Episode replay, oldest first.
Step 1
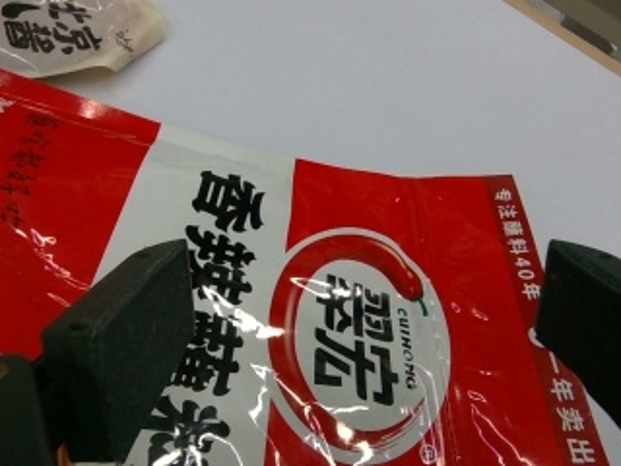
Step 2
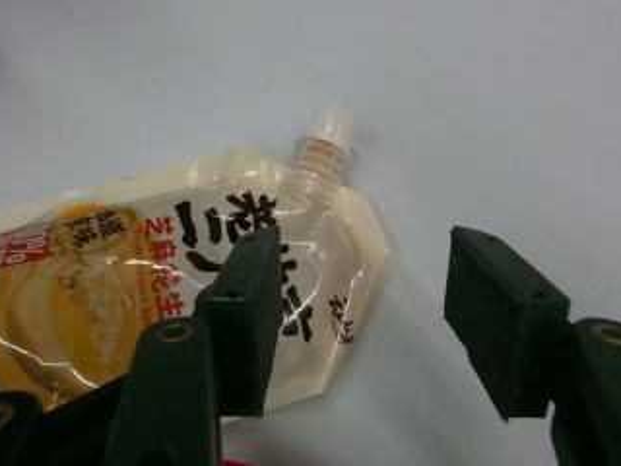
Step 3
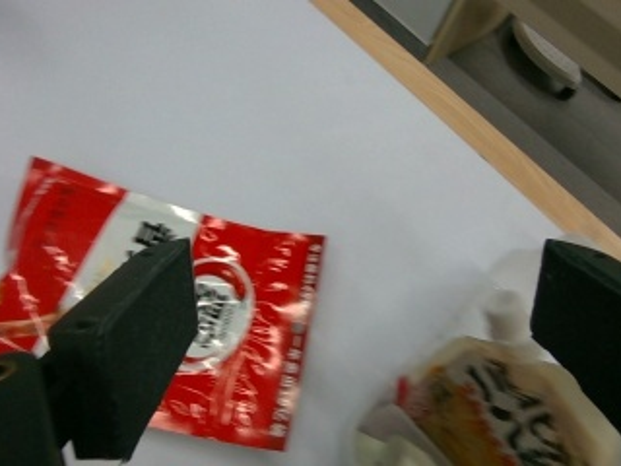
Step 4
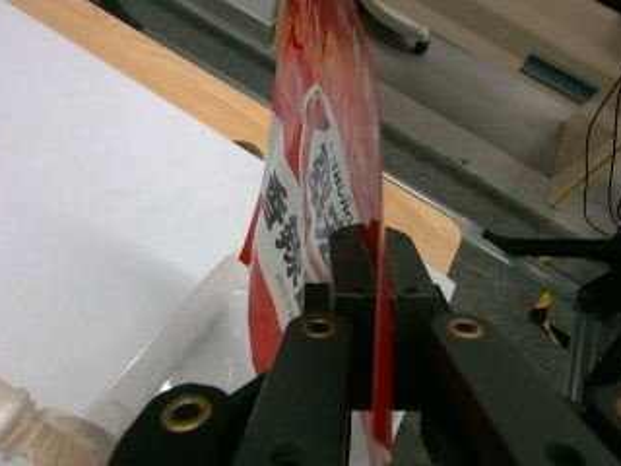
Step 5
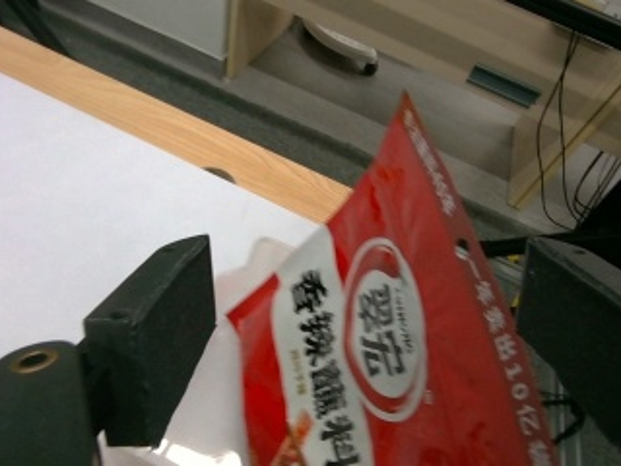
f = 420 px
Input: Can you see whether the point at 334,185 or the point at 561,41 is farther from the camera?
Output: The point at 561,41
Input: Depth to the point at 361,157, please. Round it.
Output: 148cm
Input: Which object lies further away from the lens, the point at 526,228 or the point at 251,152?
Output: The point at 526,228
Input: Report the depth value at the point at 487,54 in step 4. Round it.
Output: 123cm
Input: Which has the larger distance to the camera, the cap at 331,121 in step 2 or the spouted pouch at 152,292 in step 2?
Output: The cap
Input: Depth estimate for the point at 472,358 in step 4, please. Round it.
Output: 6cm
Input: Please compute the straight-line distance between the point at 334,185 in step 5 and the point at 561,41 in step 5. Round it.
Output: 101cm
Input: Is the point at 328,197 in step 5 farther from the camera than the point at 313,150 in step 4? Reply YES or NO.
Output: YES
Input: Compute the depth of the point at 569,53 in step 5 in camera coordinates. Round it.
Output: 110cm
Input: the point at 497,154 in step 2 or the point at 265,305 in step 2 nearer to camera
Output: The point at 265,305 in step 2
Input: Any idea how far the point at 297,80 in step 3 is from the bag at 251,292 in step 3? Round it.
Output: 25cm
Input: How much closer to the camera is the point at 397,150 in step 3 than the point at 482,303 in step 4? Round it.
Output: 76cm
